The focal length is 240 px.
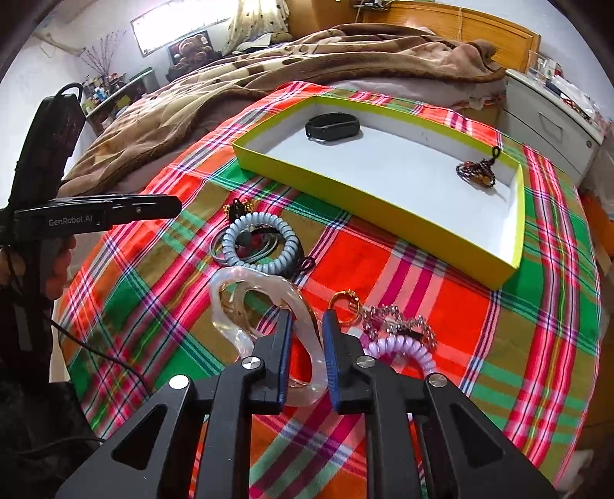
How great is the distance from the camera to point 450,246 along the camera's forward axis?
0.139 metres

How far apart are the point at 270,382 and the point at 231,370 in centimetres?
1.4

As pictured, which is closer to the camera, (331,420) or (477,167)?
(331,420)

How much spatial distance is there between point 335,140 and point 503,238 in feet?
0.676

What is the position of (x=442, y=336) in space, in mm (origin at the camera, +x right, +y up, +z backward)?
(88, -51, -127)

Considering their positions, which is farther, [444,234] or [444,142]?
[444,142]

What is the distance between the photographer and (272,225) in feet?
0.590

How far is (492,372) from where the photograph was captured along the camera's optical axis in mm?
105

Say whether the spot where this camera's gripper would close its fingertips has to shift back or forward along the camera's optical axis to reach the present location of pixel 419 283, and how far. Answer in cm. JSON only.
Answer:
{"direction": "forward", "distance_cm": 2.0}

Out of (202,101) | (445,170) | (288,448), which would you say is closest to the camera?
(288,448)

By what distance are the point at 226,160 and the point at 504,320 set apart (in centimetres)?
32.5

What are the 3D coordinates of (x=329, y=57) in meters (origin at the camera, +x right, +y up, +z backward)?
(0.061, 0.516, -0.443)

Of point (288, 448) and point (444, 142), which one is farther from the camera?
point (444, 142)

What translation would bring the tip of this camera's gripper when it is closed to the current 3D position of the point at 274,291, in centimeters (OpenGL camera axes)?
(-1.8, 1.8, -0.1)

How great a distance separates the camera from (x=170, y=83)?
1.131 m

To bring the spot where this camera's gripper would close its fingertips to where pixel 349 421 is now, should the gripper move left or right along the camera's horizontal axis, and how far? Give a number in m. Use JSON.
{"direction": "right", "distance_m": 0.025}

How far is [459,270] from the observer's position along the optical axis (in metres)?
0.147

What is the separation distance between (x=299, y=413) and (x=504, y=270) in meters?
0.158

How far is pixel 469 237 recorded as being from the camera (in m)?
0.159

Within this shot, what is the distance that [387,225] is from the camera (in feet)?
0.552

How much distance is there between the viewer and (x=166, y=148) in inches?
17.40

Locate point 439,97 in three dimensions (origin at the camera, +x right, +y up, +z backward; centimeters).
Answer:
(37.4, 44.6, -46.4)

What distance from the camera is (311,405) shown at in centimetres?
11.8

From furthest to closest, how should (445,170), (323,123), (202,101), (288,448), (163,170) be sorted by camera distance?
1. (202,101)
2. (163,170)
3. (323,123)
4. (445,170)
5. (288,448)

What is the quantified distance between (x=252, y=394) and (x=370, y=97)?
421 mm

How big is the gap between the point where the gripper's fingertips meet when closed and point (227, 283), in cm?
5.4

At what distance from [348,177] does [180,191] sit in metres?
0.193
